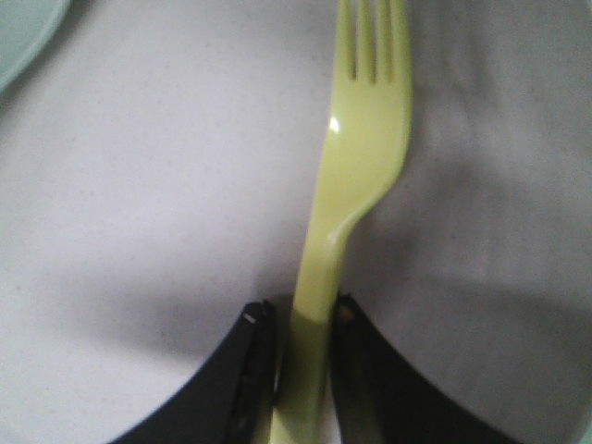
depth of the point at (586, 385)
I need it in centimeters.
12.8
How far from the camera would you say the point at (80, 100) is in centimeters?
12.1
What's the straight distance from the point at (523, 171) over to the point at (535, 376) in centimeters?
5.7
